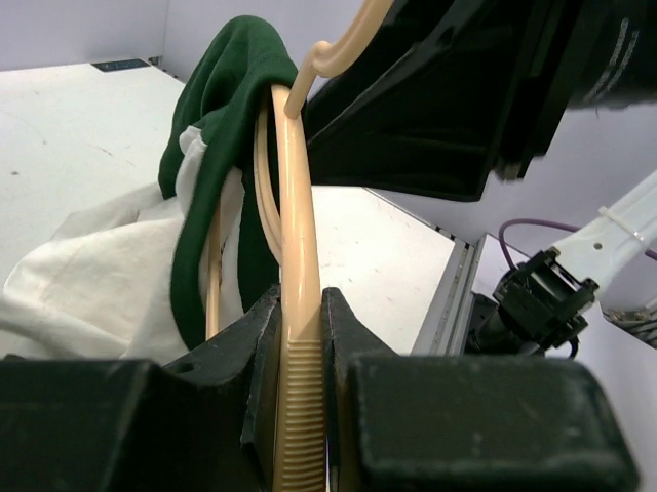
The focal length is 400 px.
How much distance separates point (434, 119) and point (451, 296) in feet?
1.51

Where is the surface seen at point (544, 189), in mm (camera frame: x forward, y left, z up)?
(656, -368, 100)

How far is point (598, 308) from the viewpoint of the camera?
69.1cm

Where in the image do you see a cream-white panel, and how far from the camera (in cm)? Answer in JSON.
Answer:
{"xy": [92, 267], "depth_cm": 31.2}

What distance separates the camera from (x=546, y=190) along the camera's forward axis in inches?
25.85

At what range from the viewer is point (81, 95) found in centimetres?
61.3

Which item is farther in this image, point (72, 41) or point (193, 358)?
point (72, 41)

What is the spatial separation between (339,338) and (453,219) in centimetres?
69.2

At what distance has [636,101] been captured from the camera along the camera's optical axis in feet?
0.55

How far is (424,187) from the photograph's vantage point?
17.3 cm

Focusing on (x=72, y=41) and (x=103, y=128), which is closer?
(x=103, y=128)

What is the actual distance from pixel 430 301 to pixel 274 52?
0.43m

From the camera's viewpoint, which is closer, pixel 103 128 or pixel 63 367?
pixel 63 367

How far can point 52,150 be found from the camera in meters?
0.50

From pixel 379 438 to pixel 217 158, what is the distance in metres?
0.17

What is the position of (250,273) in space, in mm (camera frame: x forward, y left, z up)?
(197, 34, -11)

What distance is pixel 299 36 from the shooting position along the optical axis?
708 millimetres

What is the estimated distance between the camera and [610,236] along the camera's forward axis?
0.39 metres
